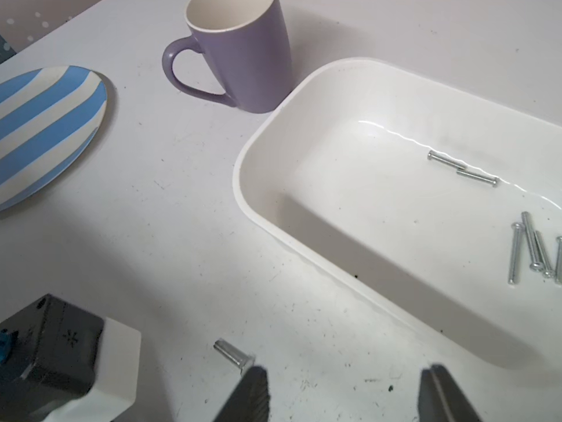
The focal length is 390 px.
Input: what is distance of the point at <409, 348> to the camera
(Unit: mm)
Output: about 259 mm
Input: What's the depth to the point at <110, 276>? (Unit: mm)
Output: about 348 mm
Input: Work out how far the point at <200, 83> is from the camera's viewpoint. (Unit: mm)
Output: about 444 mm
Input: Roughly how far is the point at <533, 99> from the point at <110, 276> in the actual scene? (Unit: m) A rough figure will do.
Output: about 0.40 m
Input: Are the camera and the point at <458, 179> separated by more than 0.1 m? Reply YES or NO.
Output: YES
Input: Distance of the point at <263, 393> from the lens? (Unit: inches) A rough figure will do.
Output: about 4 in
